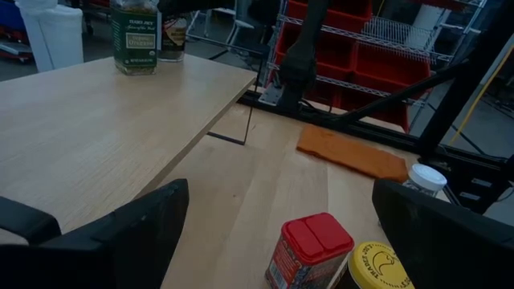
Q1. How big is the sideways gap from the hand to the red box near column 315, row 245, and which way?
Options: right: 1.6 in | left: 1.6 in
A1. right: 1.6 in

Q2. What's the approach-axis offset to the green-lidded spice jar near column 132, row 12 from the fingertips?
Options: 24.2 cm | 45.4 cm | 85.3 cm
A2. 24.2 cm

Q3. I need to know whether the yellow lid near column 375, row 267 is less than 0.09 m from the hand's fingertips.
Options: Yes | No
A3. No

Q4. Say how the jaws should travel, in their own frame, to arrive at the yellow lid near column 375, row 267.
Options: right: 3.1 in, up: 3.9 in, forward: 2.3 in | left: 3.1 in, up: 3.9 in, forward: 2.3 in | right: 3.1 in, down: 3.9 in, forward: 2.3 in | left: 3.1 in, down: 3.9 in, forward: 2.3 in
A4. right: 3.1 in, down: 3.9 in, forward: 2.3 in

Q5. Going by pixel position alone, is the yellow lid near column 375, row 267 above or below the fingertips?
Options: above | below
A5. below

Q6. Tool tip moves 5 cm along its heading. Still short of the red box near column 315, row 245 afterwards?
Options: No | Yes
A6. Yes

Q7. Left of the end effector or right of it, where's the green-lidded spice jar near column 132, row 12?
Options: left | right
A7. left

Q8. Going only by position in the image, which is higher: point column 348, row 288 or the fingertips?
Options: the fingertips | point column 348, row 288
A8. the fingertips

